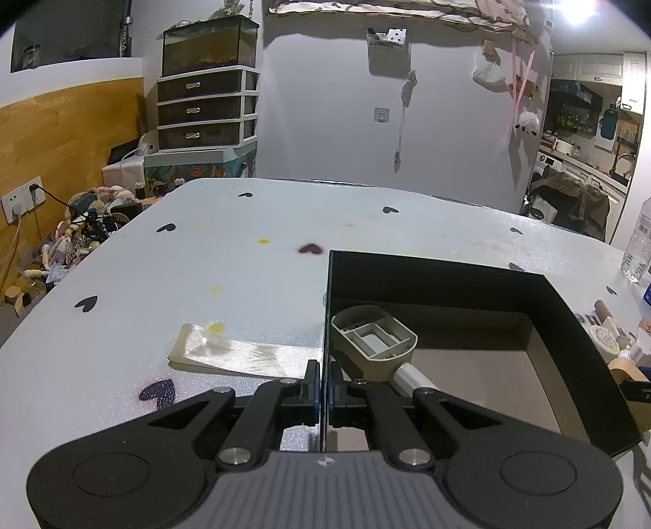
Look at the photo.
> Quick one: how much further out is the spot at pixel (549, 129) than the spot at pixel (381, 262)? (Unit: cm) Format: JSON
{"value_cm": 196.1}
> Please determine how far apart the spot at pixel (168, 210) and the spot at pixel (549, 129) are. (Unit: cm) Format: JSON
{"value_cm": 356.5}
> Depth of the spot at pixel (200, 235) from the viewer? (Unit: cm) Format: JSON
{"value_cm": 36.7}
